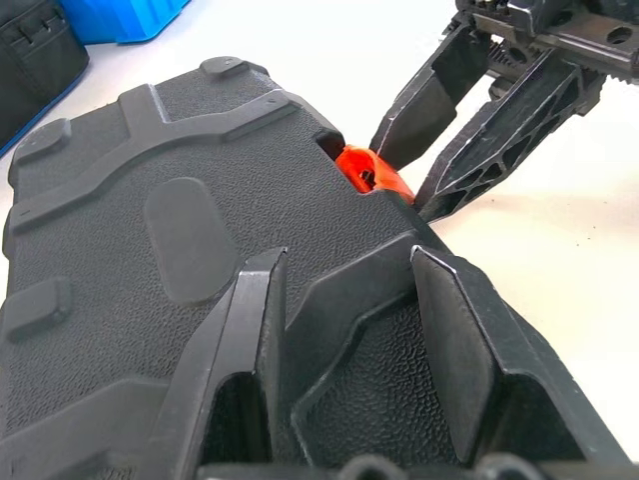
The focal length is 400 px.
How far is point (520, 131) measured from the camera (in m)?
0.128

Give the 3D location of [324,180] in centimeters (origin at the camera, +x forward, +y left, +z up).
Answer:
(14.1, -0.2, 2.2)

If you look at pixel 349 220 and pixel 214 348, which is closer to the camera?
pixel 214 348

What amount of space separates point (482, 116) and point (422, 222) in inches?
1.77

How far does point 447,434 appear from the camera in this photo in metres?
0.089

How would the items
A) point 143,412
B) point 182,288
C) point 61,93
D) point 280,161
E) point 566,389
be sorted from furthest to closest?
point 61,93, point 280,161, point 182,288, point 143,412, point 566,389

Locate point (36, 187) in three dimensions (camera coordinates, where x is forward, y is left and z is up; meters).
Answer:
(0.172, 0.125, 0.024)

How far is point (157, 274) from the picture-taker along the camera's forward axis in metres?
0.130

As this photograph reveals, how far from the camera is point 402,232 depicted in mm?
120

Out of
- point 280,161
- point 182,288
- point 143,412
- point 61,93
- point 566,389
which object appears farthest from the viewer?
point 61,93

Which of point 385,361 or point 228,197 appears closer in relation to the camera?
point 385,361

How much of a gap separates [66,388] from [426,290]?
104 millimetres

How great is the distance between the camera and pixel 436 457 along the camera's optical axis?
87 millimetres

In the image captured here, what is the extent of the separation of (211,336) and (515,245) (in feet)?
0.495

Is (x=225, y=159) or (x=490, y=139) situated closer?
(x=490, y=139)

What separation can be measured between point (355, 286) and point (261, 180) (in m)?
0.061

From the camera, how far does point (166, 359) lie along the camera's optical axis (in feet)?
0.361

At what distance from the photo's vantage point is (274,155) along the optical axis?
0.512ft

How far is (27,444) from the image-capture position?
0.102 metres

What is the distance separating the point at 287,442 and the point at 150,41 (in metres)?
0.438

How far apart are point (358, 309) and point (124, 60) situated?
1.294ft

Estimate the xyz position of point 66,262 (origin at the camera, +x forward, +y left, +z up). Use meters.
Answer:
(0.141, 0.092, -0.007)

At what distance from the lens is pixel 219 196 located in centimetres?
14.8
